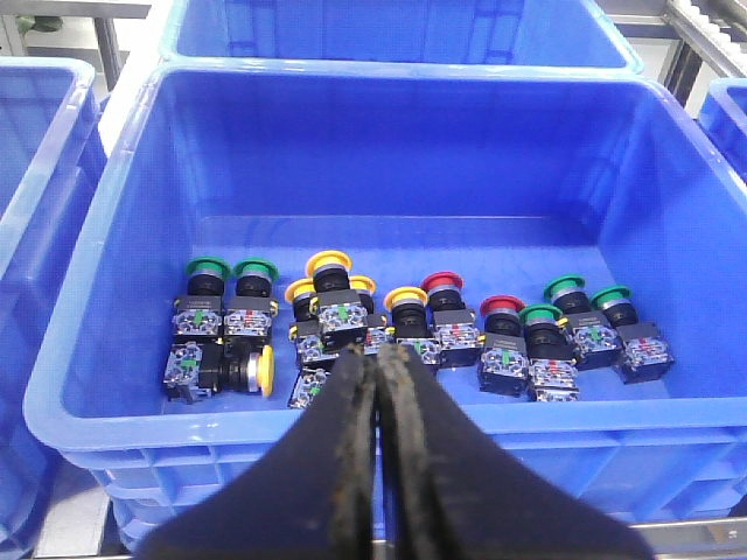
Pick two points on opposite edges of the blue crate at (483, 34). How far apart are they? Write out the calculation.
True span: about 42.7 cm
Edge pixels: (163, 37), (623, 37)
Apparent span = 623 - 163 = 460 px
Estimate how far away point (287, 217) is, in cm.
57.1
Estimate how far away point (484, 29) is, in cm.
77.2
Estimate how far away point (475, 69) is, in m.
0.487
